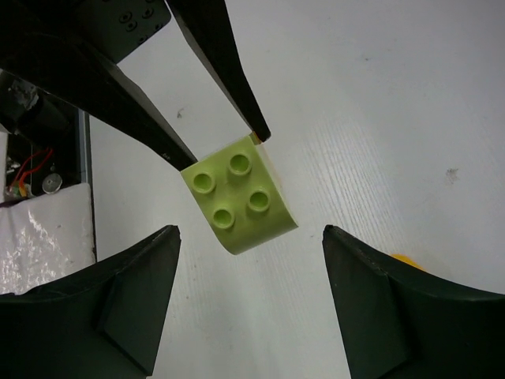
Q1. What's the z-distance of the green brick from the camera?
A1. 12.3 centimetres

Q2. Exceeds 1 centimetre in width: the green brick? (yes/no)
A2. yes

